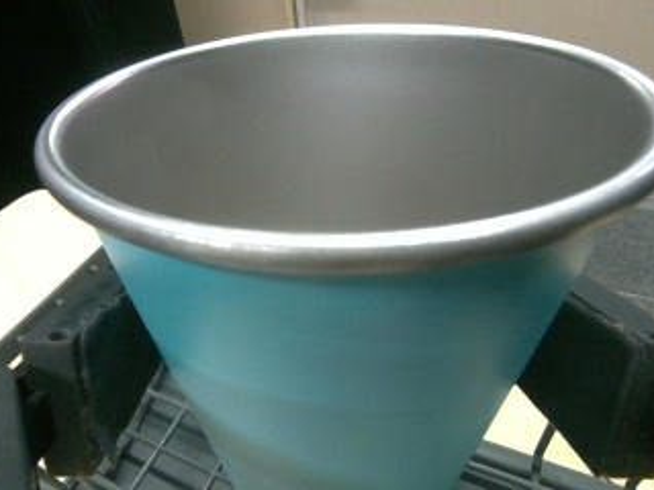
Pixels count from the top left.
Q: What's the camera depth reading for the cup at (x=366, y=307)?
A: 4.3 centimetres
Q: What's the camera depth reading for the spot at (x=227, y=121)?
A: 9.7 centimetres
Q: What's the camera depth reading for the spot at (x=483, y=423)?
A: 7.3 centimetres
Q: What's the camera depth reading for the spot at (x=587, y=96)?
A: 7.2 centimetres
